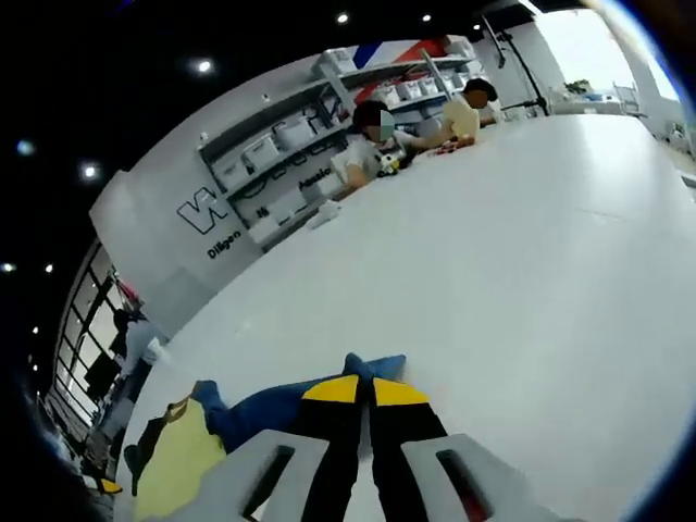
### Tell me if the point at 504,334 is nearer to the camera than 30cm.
yes

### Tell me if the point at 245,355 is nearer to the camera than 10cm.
no

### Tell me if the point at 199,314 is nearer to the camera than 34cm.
no

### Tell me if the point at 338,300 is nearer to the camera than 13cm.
no

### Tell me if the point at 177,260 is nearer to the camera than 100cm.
no

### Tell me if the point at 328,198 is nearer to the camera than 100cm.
no

